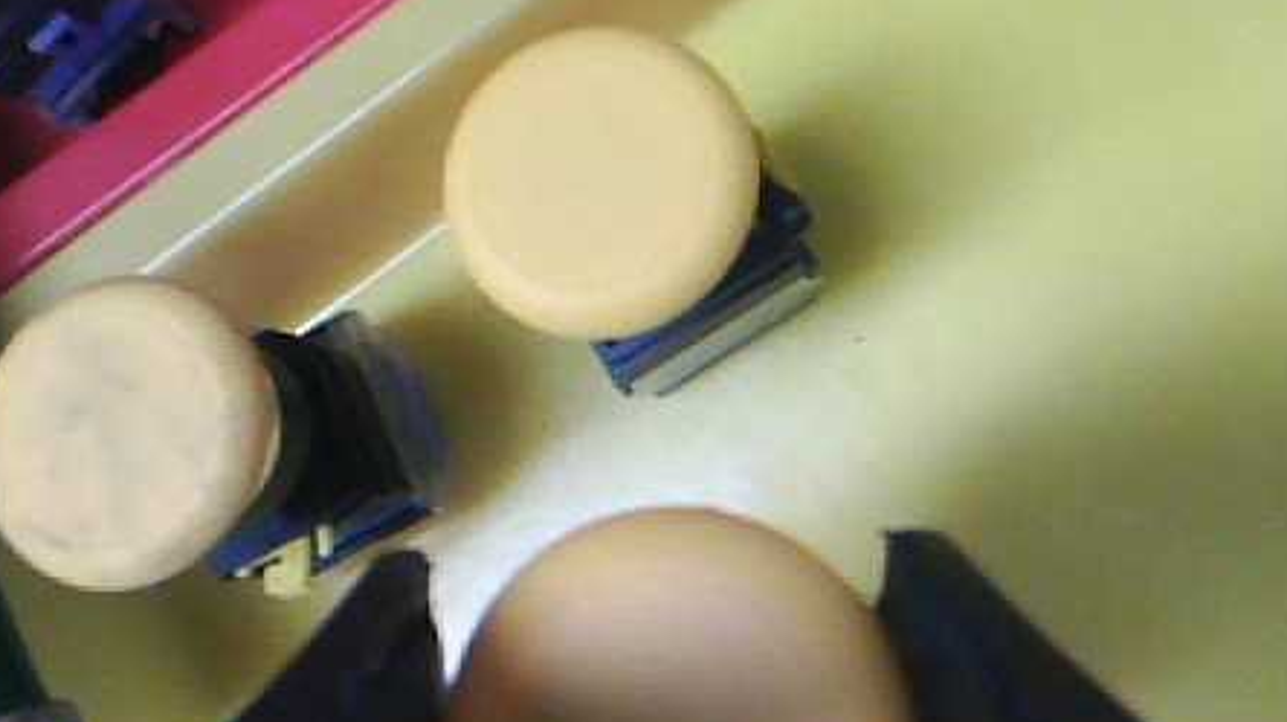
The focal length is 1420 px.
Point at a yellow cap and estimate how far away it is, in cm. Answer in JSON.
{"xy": [604, 160], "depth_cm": 17.0}
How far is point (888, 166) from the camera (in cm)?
24.1
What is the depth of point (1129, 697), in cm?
21.8
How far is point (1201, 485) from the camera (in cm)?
22.2
